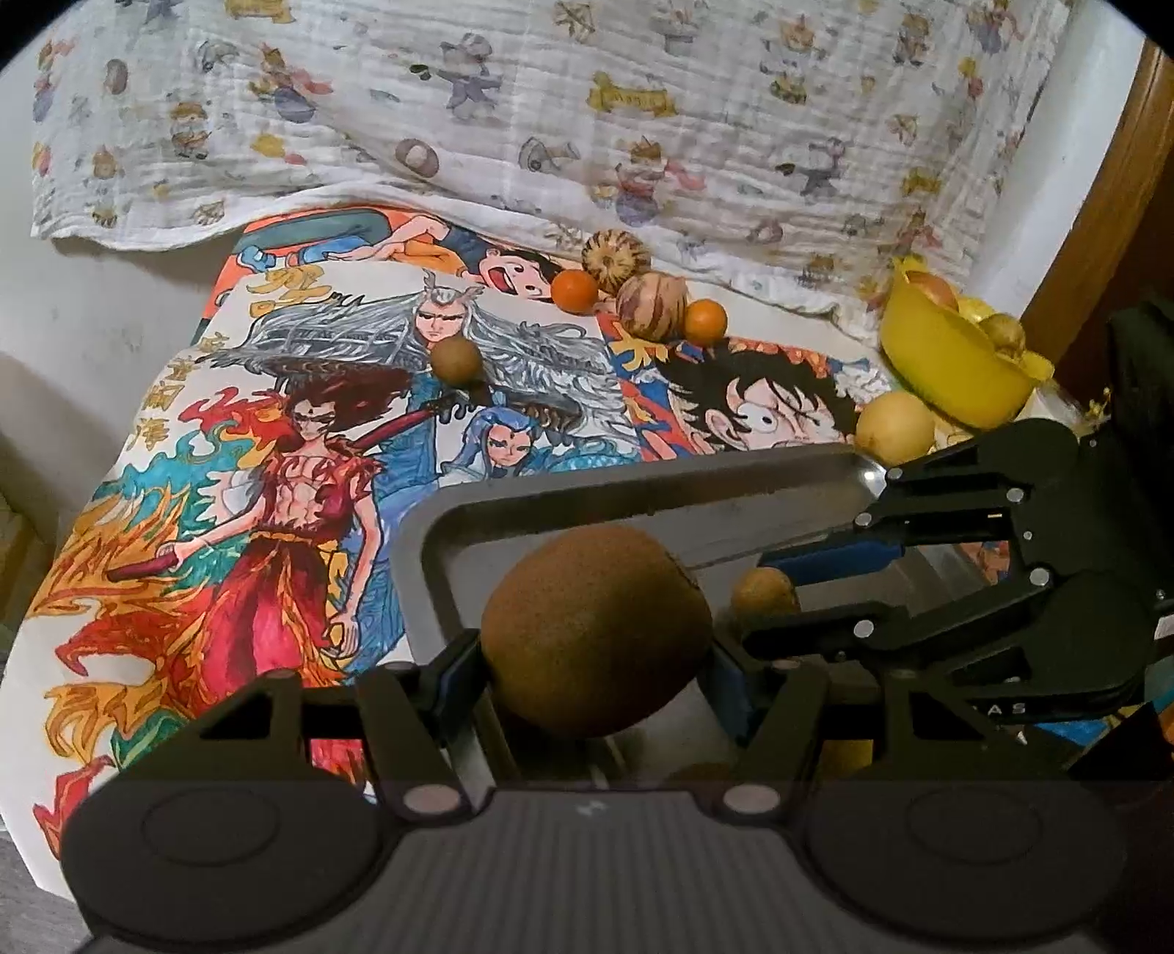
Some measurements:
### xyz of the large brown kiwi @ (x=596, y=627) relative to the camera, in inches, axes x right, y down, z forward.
(0.0, 1.1, 5.0)

